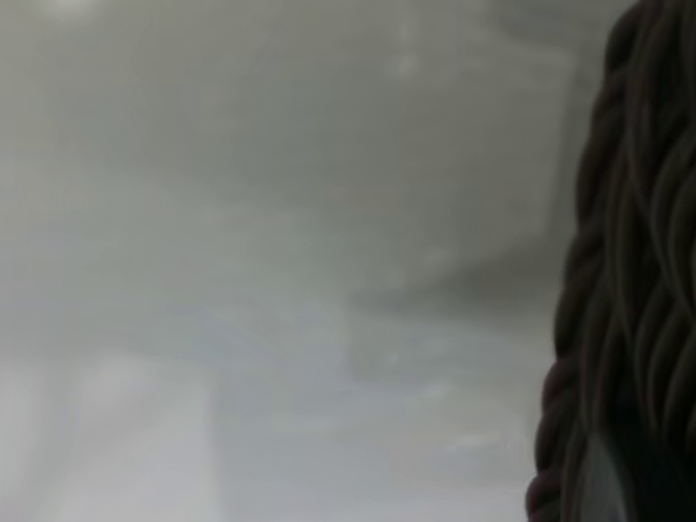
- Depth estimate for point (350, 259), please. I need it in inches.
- around 8.8 inches
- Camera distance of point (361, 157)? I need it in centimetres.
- around 21.7 centimetres
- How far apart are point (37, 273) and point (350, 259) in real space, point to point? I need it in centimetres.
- around 6.9 centimetres
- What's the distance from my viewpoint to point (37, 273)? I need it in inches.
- around 8.0 inches
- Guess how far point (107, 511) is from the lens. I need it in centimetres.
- around 22.5 centimetres
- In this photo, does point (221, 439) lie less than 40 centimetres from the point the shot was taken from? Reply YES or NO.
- YES
